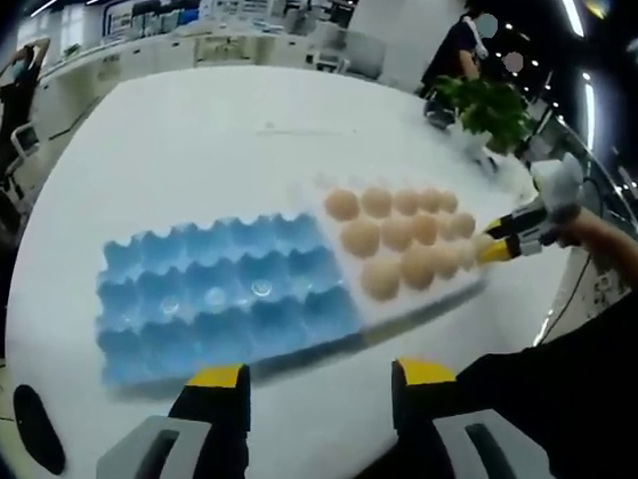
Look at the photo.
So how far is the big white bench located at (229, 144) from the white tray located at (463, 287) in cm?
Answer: 43.0
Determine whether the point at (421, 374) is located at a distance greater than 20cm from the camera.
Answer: no
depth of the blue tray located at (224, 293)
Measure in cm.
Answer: 19.6
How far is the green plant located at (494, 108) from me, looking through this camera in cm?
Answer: 54.8
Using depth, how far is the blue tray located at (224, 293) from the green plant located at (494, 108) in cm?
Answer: 88.6
